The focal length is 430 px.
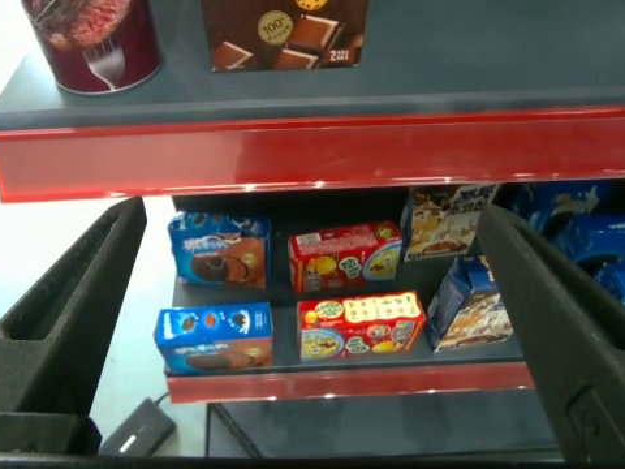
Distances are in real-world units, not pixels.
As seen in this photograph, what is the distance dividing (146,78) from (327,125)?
11.4 centimetres

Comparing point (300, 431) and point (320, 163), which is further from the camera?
point (300, 431)

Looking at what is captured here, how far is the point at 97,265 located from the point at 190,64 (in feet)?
0.68

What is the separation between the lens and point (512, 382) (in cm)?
60.6

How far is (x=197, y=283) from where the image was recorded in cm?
62.8

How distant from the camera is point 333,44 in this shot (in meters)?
0.25

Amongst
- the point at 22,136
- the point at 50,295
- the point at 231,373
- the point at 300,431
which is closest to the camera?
the point at 50,295

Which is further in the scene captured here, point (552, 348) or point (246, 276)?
point (246, 276)

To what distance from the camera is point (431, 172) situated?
0.847 ft

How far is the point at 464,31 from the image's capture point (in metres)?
0.30

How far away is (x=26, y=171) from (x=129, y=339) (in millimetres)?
964

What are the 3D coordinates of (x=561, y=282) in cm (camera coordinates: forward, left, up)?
(10.2, -5.7, -1.1)

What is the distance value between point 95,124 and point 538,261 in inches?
9.07

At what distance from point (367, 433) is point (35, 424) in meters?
0.93

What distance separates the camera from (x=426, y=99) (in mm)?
247

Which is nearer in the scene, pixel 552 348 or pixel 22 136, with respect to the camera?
pixel 552 348

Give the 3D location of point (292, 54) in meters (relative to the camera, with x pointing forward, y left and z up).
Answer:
(0.256, 0.012, 0.108)

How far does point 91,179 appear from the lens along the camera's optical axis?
23.9 cm

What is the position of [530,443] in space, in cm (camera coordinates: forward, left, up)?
(89.7, -44.2, -42.6)

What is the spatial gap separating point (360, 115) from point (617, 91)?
145 mm

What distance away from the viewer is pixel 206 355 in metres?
0.51

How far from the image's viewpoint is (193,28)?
0.969 ft

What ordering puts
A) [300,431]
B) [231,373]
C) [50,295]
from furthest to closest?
[300,431], [231,373], [50,295]
